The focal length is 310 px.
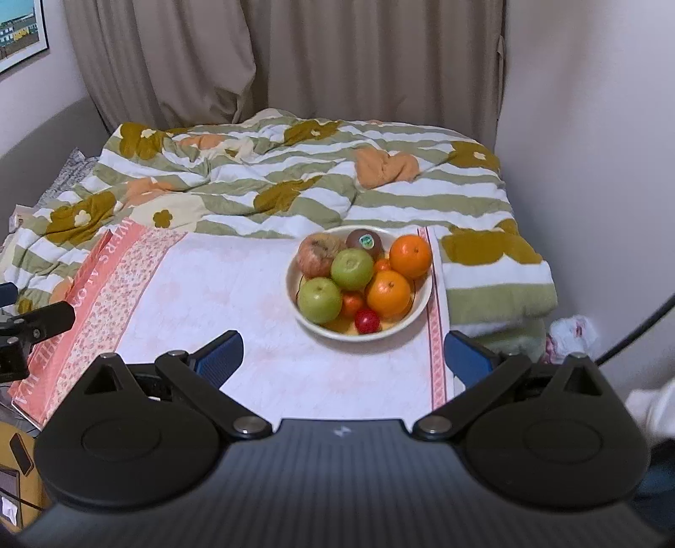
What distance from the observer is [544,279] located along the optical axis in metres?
0.543

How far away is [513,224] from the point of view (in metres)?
0.722

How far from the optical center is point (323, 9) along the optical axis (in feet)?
3.407

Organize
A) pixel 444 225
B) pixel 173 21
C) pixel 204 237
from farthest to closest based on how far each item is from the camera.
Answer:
pixel 173 21, pixel 444 225, pixel 204 237

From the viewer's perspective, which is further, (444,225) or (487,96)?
(487,96)

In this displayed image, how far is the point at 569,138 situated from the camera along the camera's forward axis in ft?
2.234

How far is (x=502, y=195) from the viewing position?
0.868 meters

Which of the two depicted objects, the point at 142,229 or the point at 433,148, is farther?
the point at 433,148

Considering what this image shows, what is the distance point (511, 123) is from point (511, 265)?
0.838m

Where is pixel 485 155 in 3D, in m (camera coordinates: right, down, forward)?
(0.556, -0.398, 1.071)

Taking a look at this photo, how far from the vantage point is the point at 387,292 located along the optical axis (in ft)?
1.244

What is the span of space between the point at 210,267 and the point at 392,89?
1227 mm

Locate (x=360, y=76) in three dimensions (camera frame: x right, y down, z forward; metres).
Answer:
(0.089, -0.839, 1.269)

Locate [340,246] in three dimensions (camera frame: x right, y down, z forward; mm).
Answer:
(0, -17, 424)

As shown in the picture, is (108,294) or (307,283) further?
(108,294)

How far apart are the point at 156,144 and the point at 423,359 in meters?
1.223

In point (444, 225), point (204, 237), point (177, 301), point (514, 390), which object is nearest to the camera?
point (514, 390)

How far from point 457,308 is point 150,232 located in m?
0.645

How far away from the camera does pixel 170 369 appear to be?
0.252ft

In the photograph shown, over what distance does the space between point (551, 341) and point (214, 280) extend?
2.555ft

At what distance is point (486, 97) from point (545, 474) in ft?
4.922

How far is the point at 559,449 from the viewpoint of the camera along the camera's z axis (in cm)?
4.0

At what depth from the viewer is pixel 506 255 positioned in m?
0.582
